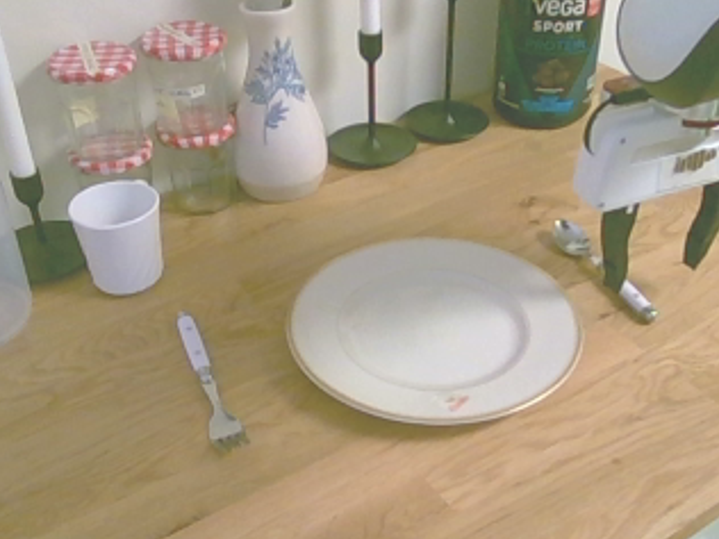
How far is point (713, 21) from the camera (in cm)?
51.9
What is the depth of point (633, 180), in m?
0.721
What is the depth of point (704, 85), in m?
0.547
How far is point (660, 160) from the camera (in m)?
0.721
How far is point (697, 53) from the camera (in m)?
0.533
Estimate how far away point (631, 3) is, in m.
0.568
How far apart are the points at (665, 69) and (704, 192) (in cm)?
27.2
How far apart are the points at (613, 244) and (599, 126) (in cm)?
12.6
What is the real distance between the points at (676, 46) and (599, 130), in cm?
15.6
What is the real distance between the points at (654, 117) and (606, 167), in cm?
5.3
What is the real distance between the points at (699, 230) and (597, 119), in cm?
19.2
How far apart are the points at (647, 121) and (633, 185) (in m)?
0.055
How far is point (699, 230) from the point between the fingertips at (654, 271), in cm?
5.4
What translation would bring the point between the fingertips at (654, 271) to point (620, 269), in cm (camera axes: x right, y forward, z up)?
-4.3, -3.9, 0.1
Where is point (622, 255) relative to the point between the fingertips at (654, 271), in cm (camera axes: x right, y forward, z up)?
-4.4, -4.8, 1.3
